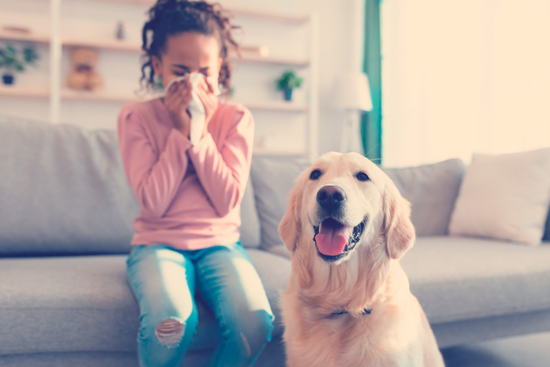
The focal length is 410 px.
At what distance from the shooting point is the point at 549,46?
2.79 metres

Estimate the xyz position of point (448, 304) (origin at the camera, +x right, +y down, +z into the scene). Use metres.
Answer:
(0.64, 0.45, 1.53)

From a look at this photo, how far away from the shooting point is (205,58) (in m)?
1.48

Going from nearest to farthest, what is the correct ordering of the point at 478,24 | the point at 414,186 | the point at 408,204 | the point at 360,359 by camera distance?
the point at 360,359 < the point at 408,204 < the point at 414,186 < the point at 478,24

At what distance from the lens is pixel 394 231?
3.82 ft

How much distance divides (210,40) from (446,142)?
116 inches

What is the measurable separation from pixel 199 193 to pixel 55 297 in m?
0.54

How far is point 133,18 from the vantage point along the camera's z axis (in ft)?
14.8

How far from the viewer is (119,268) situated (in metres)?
1.49

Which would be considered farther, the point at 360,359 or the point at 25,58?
the point at 25,58

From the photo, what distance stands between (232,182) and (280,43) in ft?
13.3

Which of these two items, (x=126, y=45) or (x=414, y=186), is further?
(x=126, y=45)

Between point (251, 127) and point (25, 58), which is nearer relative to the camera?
point (251, 127)

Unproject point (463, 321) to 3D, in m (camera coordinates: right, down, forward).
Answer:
(0.73, 0.53, 1.61)

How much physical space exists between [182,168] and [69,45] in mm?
3555

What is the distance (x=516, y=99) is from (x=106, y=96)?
3.69 m

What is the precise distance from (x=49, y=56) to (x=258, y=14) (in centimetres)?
226

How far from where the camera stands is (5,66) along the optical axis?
4020mm

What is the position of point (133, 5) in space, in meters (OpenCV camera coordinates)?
(-1.54, -1.93, 4.48)

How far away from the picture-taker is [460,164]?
8.41ft

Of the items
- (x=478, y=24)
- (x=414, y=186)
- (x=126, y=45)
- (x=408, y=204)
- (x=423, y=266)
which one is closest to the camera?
(x=408, y=204)

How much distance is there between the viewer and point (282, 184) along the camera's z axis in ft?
7.06

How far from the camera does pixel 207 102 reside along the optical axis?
1.43 metres
